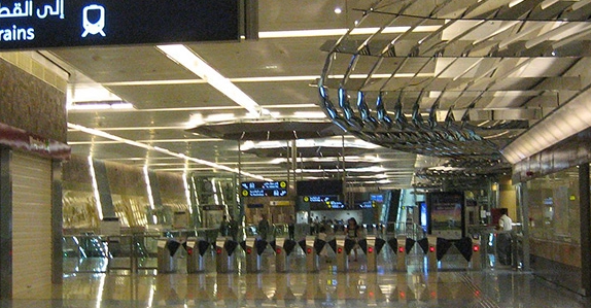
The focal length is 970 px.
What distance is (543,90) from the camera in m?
14.0

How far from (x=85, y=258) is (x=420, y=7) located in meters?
17.0

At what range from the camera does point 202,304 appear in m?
14.2

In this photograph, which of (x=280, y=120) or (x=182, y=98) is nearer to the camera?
(x=182, y=98)

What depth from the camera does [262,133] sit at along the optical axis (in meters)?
28.1

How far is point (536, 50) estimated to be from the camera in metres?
10.4

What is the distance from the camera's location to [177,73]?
17732 mm

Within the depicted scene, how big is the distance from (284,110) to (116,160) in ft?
50.1

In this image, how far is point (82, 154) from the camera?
35.4 metres

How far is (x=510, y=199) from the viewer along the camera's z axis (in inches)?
1855

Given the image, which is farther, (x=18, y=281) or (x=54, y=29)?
(x=18, y=281)

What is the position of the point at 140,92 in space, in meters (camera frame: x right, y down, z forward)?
(-3.28, -1.31, 20.50)

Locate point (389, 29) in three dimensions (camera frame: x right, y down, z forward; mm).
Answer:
(1402, -1856, 14457)

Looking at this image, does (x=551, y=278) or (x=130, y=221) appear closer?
(x=551, y=278)

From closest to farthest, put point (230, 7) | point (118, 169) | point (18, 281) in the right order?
point (230, 7), point (18, 281), point (118, 169)

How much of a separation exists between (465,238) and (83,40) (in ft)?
55.9

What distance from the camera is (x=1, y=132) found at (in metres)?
14.6

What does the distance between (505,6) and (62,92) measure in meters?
12.2

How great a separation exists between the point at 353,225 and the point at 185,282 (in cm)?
1190

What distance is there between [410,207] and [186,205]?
14553 millimetres

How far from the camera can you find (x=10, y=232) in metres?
15.3

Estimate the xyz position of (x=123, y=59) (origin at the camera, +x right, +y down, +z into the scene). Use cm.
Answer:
(-289, -159, 1620)

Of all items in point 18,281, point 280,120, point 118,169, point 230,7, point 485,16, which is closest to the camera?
point 230,7
